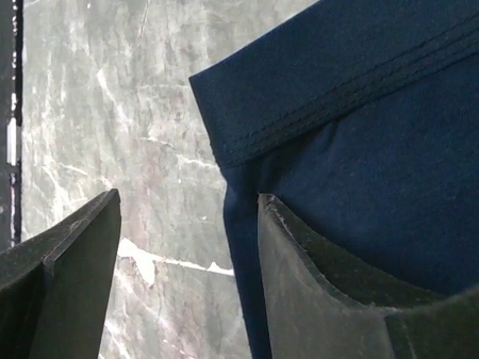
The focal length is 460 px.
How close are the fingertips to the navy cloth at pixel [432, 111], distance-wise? roughly 77 mm
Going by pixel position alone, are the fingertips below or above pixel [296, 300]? above
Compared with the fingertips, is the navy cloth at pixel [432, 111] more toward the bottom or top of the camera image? top
